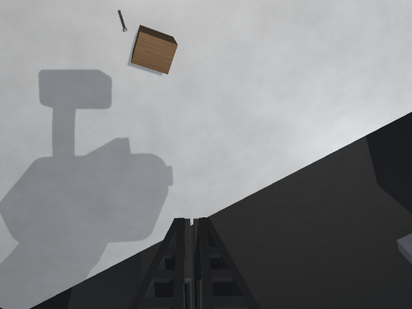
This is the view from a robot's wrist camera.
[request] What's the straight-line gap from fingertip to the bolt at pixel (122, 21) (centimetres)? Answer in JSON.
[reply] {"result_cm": 33.7}
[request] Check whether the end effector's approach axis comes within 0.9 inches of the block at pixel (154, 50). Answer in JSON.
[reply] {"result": false}
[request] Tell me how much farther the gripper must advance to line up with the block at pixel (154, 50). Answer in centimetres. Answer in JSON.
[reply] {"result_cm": 27.4}
